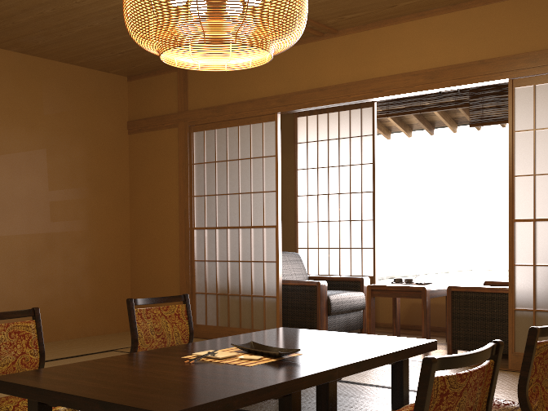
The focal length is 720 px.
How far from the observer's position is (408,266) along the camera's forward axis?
13.4 meters

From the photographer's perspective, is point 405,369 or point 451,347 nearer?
point 405,369

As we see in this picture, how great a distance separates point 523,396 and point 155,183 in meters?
4.70

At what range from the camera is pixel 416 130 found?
9107mm

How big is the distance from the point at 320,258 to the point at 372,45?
23.6 feet

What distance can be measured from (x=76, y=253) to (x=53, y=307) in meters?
0.55

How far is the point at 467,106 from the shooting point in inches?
272

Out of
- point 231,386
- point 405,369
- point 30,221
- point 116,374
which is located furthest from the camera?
point 30,221

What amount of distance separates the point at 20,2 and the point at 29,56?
1.42 m

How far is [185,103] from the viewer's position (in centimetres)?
666

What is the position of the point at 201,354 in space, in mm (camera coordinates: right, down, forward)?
(-331, 683, 3272)

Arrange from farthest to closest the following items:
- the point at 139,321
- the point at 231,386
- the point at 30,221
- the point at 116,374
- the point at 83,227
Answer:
the point at 83,227, the point at 30,221, the point at 139,321, the point at 116,374, the point at 231,386

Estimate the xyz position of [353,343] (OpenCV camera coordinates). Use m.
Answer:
(0.40, 0.70, 3.65)

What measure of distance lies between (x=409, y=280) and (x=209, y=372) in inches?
144

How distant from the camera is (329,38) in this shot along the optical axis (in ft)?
19.0

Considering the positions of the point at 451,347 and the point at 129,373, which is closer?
the point at 129,373

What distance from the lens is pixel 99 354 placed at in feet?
18.3

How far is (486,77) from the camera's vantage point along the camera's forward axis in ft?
16.5

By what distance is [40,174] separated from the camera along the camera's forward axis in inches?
247

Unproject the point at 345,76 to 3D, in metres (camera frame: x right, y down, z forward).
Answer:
(0.55, -0.99, 5.68)

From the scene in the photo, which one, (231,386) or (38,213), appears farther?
(38,213)

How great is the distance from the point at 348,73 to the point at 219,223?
4.84 meters

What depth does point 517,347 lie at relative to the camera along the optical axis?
281 inches
